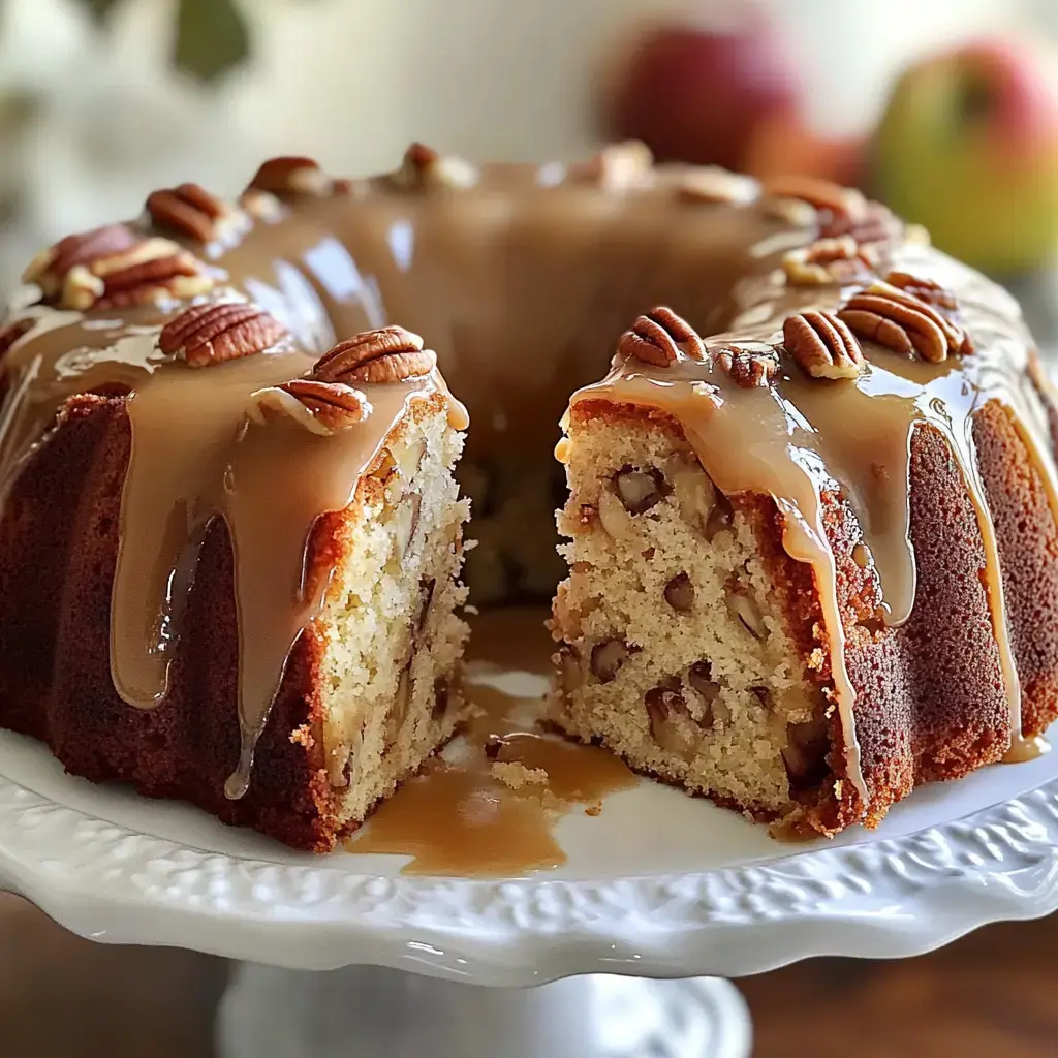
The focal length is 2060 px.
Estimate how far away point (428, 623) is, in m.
0.454
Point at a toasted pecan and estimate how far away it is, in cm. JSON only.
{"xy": [219, 334], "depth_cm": 44.3}
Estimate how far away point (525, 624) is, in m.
0.523
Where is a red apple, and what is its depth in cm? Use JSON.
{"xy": [702, 91], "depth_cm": 66.5}
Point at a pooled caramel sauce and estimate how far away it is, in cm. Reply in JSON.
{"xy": [475, 791], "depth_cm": 43.8}
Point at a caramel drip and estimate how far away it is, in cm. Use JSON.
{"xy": [251, 519], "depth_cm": 40.8}
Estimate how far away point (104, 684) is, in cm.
43.0
